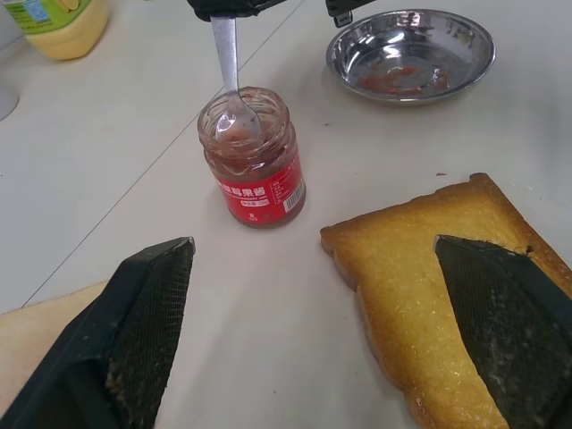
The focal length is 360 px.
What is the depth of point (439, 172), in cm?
25.4
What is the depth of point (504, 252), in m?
0.075
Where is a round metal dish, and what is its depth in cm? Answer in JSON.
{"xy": [409, 54], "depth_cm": 33.2}
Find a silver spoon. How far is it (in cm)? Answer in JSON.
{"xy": [227, 62], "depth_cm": 19.4}
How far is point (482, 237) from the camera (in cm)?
19.5
